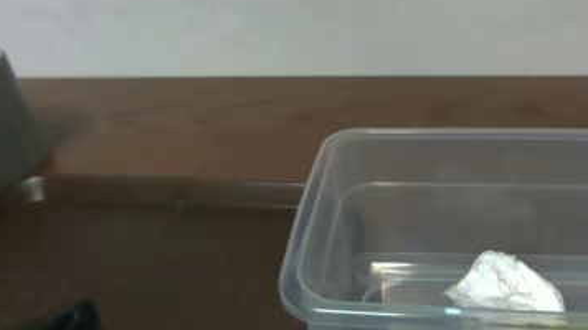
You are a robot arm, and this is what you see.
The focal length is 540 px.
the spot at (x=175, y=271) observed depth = 37.1 cm.
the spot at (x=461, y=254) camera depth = 32.4 cm.
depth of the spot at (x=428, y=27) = 56.0 cm.
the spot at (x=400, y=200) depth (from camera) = 30.8 cm.
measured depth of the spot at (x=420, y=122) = 50.7 cm.
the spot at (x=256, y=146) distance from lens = 50.5 cm.
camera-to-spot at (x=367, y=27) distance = 57.6 cm.
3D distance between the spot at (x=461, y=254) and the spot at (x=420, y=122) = 20.8 cm.
